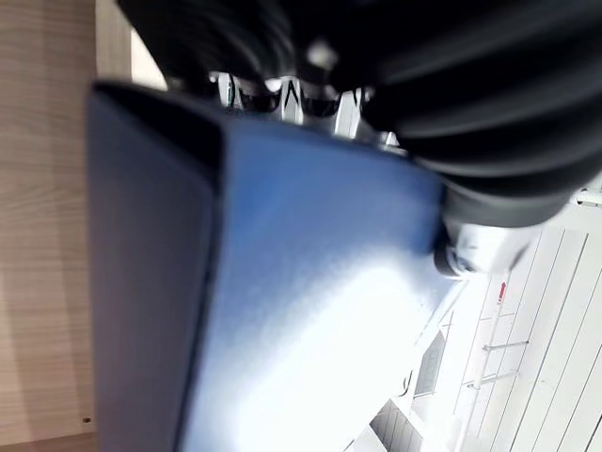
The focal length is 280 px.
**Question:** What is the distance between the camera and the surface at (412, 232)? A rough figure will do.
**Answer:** The estimated depth of the surface at (412, 232) from the camera is 7 centimeters.

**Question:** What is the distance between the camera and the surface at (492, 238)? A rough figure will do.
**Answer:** The estimated depth of the surface at (492, 238) from the camera is 7 centimeters.

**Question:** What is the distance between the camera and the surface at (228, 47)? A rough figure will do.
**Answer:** The estimated depth of the surface at (228, 47) from the camera is 5 centimeters.

